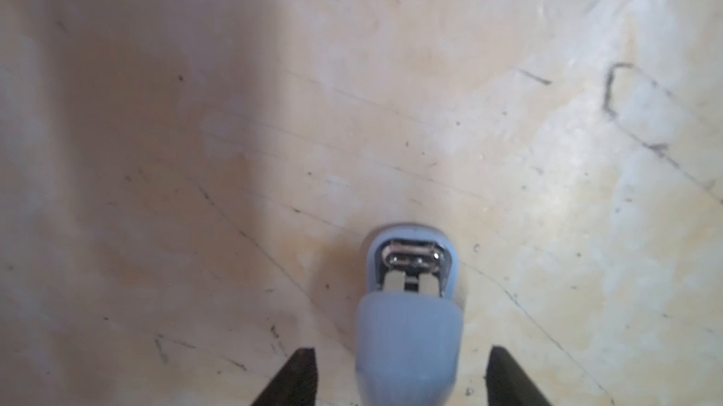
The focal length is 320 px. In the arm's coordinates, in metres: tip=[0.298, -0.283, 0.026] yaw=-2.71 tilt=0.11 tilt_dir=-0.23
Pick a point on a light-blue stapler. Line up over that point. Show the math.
Light-blue stapler: at (409, 346)
Going straight down, the gripper lands at: (402, 315)
Offset right in the image ≈ 0.004 m
Offset up in the image ≈ 0.028 m (measured in the arm's xy plane; from this camera angle, the point appears below the landing spot)
Image right, in the arm's axes = (cos(yaw), sin(yaw)) = (cos(-2.71), sin(-2.71)) = (-0.908, -0.418)
Image up, in the arm's axes = (-sin(yaw), cos(yaw)) = (0.418, -0.908)
Move = offset right × image right + offset up × image up = 0.004 × (-0.908, -0.418) + 0.028 × (0.418, -0.908) = (0.008, -0.027) m
Target = tip + move = (0.298, -0.283) + (0.008, -0.027) = (0.306, -0.310) m
Distance to move = √(0.008² + (-0.027)²) = 0.028 m
Already lined up (within 0.02 m)? 0.028 ≥ 0.02, so no
